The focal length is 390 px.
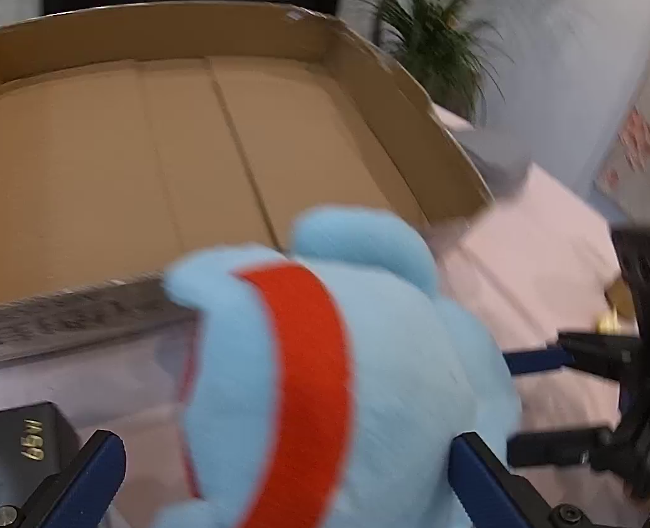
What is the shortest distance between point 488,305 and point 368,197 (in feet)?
0.465

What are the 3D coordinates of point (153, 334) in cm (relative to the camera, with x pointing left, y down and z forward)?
(10.5, 4.1, 21.8)

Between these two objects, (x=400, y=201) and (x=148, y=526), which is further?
(x=400, y=201)

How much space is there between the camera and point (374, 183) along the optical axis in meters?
0.366

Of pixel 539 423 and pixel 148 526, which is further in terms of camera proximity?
pixel 539 423

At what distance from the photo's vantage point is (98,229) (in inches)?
9.26

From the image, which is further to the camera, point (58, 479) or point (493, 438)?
point (493, 438)

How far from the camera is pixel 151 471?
0.158 m

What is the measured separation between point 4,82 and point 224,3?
0.259m

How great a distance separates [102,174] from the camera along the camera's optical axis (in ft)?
0.851

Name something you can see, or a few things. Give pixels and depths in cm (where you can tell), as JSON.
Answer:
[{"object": "light blue plush toy", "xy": [329, 421]}, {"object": "shallow cardboard box", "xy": [185, 151], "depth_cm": 30.1}]

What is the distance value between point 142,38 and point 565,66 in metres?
1.863

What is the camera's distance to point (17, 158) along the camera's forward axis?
0.238 metres

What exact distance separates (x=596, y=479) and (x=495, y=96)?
6.450 ft

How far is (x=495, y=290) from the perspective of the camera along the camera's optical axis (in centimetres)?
29.9

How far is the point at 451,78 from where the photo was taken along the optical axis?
1.469 metres

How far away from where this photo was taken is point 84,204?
241 mm

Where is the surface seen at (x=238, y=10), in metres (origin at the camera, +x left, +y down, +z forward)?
(0.089, -0.304, 0.378)
